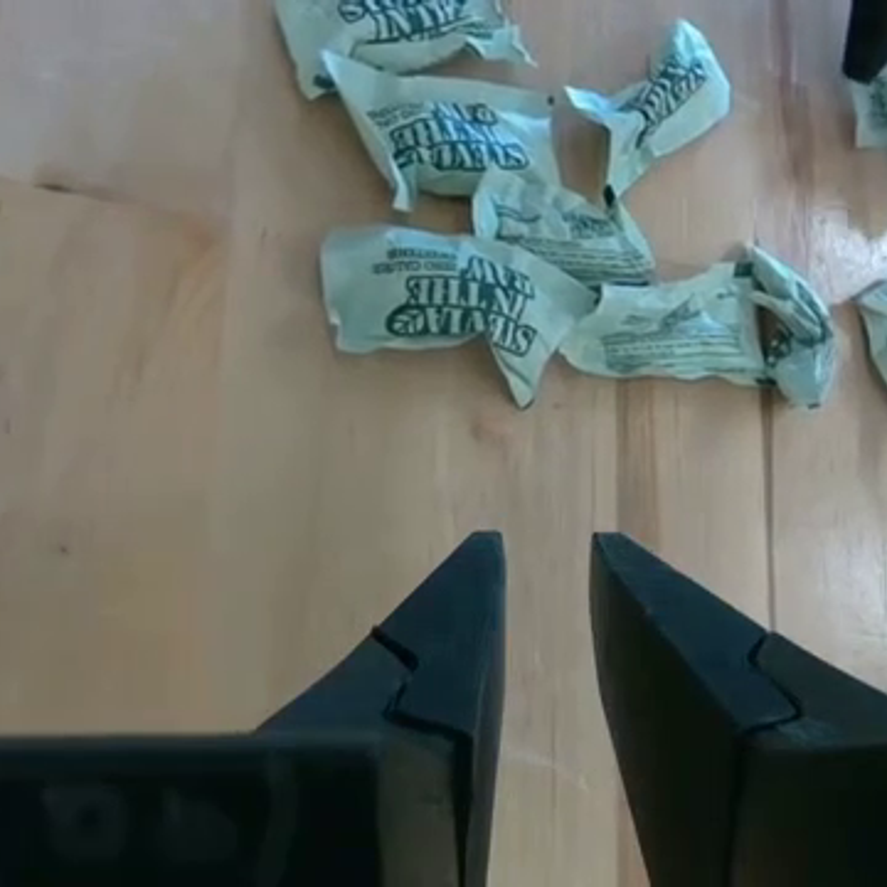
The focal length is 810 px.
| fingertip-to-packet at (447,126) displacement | 2 cm to the left / 6 cm up / 8 cm forward. |
